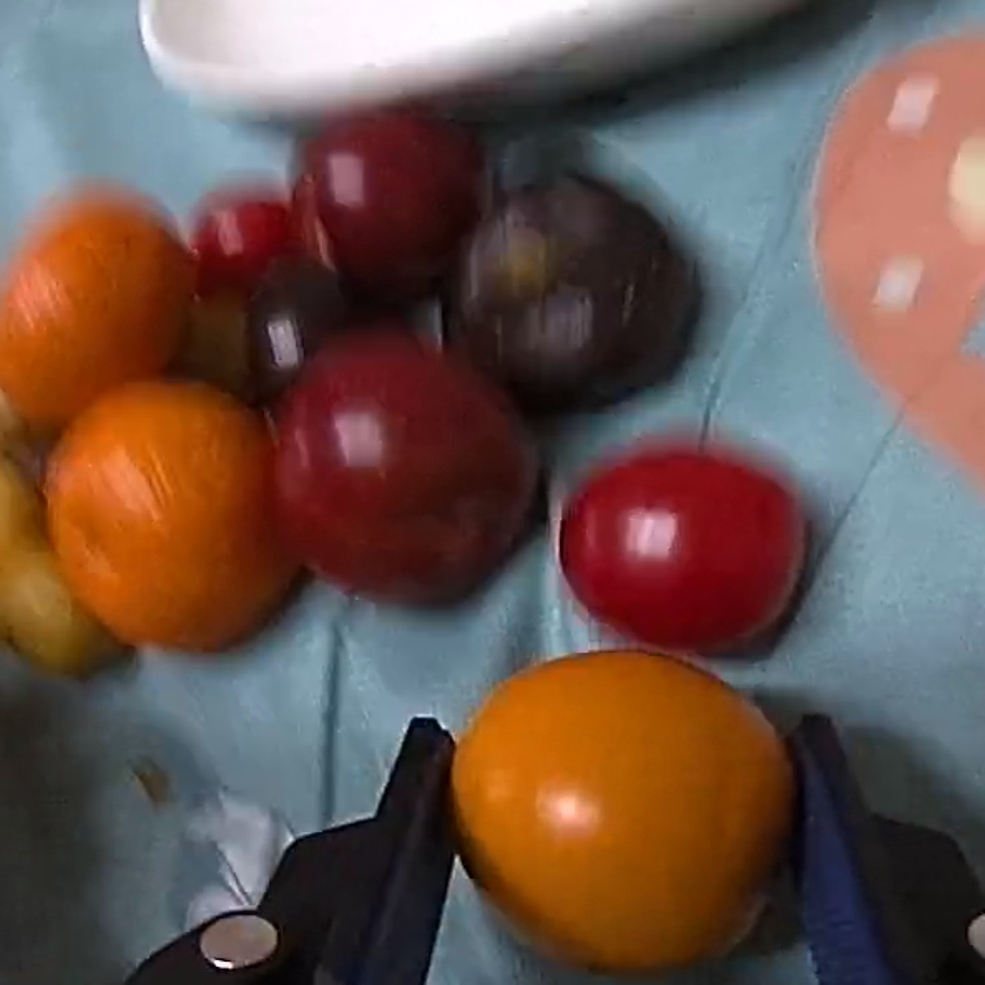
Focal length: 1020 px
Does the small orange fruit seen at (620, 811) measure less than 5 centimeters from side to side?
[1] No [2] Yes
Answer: 2
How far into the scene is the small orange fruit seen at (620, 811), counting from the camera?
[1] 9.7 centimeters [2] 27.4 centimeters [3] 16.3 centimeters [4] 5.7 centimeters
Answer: 1
